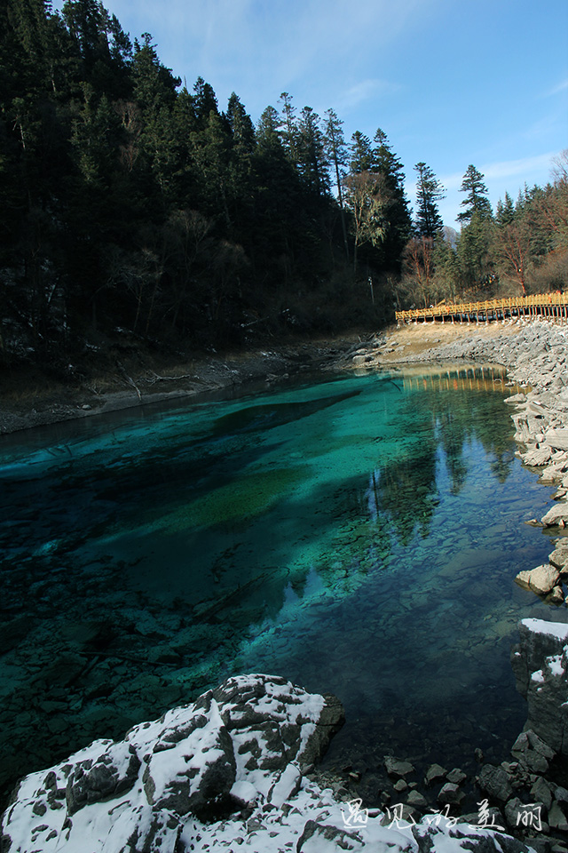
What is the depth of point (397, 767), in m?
4.01
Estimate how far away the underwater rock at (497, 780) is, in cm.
367.4
